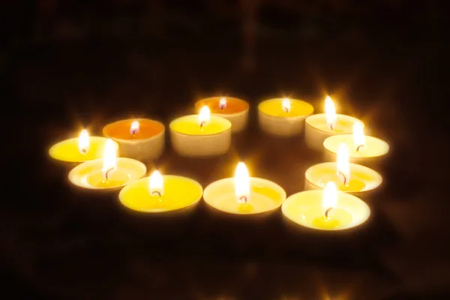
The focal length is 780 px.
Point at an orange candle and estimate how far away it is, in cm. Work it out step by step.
Location: (137, 138)
Opposite edges: (103, 129), (163, 144)
Apparent size = √((163 − 103)² + (144 − 129)²) = 62 px
Actual size ≈ 3.4 cm
Depth = focal length × actual size ÷ apparent size = 780 × 3.4 ÷ 62 = 42.8 cm
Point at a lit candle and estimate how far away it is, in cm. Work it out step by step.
Location: (325, 209)
Opposite edges: (282, 207), (370, 211)
Apparent size = √((370 − 282)² + (211 − 207)²) = 88 px
Actual size ≈ 4.0 cm
Depth = focal length × actual size ÷ apparent size = 780 × 4.0 ÷ 88 = 35.5 cm
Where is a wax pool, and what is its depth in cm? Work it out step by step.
Location: (164, 202)
Opposite edges: (119, 199), (202, 191)
Apparent size = √((202 − 119)² + (199 − 191)²) = 83 px
Actual size ≈ 3.9 cm
Depth = focal length × actual size ÷ apparent size = 780 × 3.9 ÷ 83 = 36.7 cm
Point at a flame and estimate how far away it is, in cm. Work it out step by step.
Location: (242, 184)
Opposite edges: (241, 163), (243, 202)
Apparent size = √((243 − 241)² + (202 − 163)²) = 39 px
Actual size ≈ 1.9 cm
Depth = focal length × actual size ÷ apparent size = 780 × 1.9 ÷ 39 = 38.0 cm
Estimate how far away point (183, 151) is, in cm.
41.4
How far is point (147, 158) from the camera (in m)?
0.414
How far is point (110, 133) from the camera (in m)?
0.432
